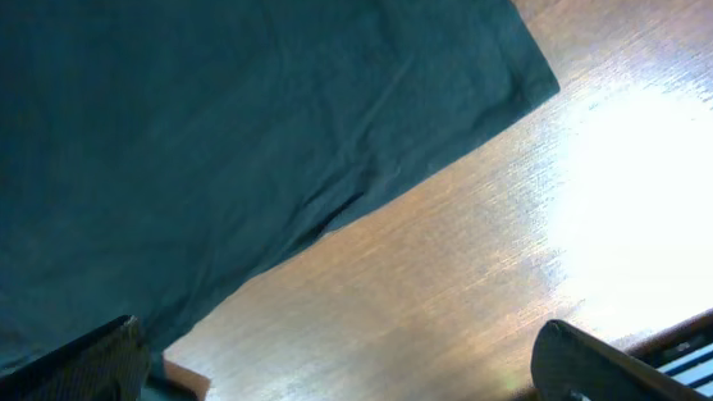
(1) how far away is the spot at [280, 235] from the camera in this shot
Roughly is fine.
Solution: 38 cm
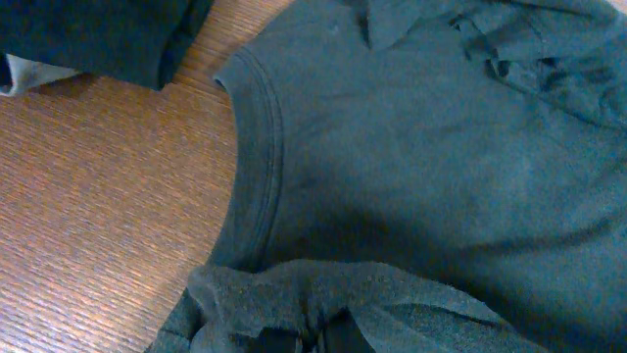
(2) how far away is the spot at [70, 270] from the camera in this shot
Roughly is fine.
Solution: 15 cm
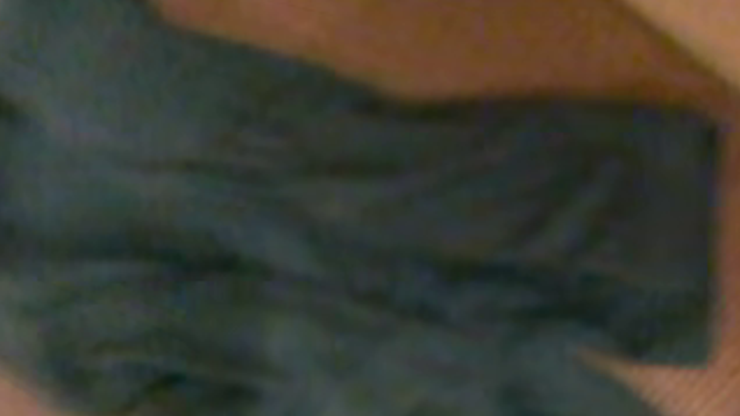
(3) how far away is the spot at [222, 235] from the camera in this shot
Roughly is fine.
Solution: 34 cm
